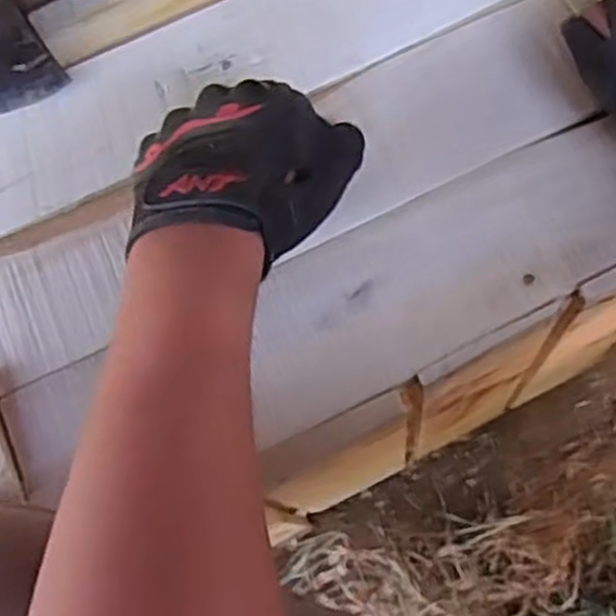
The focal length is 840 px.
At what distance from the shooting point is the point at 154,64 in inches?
20.58

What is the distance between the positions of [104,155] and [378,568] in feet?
1.494

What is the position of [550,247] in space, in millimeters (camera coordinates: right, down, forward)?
(137, -34, 463)

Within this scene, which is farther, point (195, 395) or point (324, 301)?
point (324, 301)

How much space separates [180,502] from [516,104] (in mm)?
305

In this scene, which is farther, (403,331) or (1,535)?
(403,331)

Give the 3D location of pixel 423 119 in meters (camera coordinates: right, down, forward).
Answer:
(0.069, -0.112, 0.486)

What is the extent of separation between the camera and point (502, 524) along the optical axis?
2.403ft

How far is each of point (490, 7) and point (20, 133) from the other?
30.2cm

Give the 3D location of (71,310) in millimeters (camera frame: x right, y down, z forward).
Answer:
(-131, -1, 485)

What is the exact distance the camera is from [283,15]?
1.709 ft

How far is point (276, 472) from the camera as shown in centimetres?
45.7

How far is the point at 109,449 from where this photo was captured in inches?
12.18

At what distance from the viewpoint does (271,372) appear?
1.506 feet

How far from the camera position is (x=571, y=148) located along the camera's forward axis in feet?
1.552

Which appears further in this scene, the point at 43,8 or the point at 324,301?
the point at 43,8

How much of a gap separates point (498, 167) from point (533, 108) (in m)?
0.043

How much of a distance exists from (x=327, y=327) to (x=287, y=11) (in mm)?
209

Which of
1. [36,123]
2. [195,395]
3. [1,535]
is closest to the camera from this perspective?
[195,395]

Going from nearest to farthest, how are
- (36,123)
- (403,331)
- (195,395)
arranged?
(195,395), (403,331), (36,123)

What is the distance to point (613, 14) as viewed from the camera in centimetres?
44.3

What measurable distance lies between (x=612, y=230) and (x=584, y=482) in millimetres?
317

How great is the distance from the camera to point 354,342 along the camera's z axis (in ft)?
1.515
